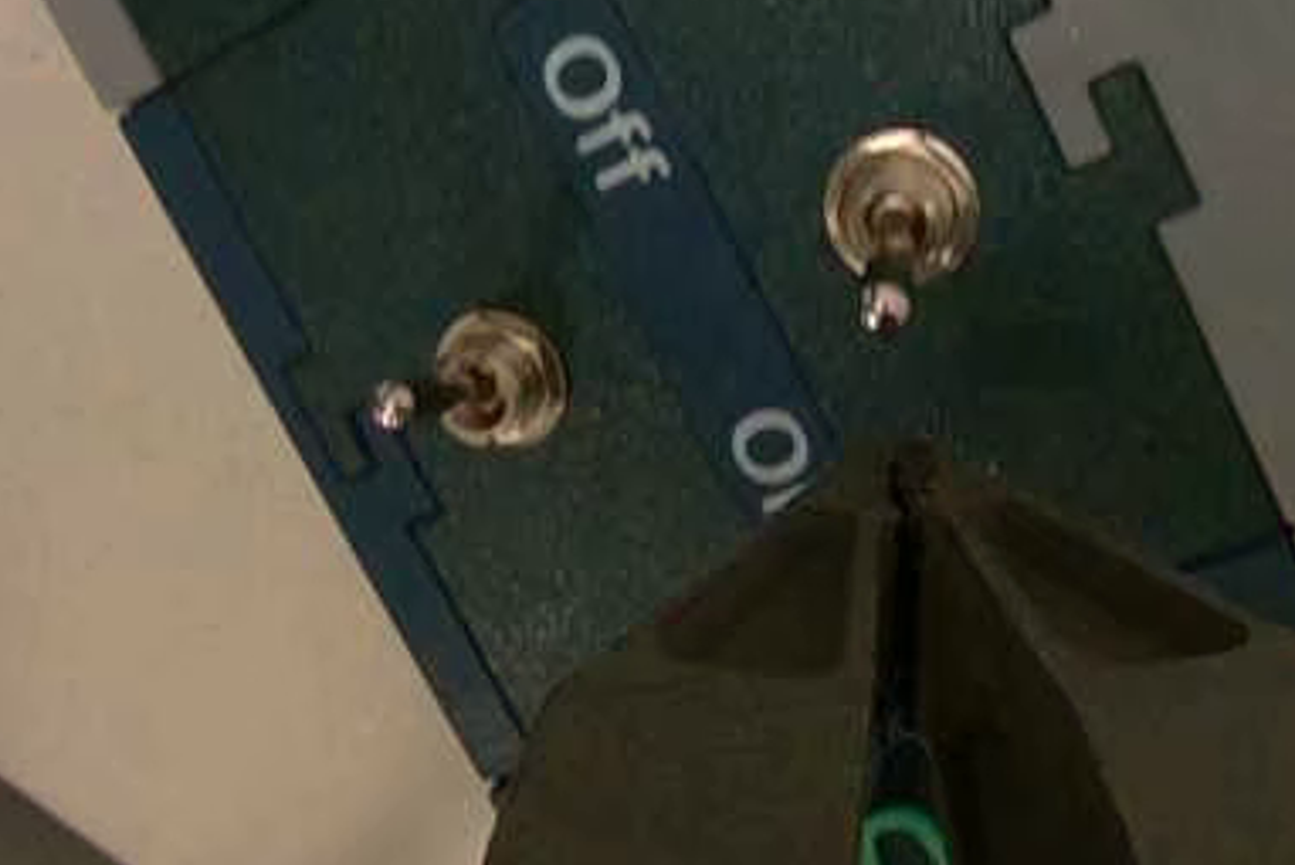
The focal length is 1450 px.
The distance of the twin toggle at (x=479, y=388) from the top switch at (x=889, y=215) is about 5 cm.
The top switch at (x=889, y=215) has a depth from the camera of 16 cm.
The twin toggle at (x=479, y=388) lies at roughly 17 cm from the camera.
